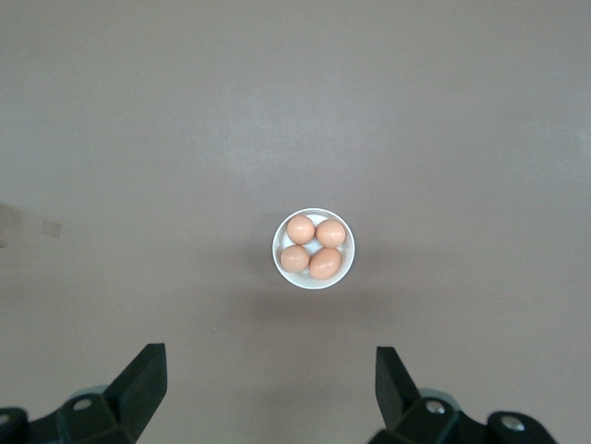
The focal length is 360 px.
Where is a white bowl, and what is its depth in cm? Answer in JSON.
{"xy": [302, 279], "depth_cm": 53.4}
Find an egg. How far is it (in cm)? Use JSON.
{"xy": [325, 264], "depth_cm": 52.0}
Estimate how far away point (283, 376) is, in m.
0.593
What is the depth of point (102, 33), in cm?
53.3
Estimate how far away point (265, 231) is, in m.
0.567
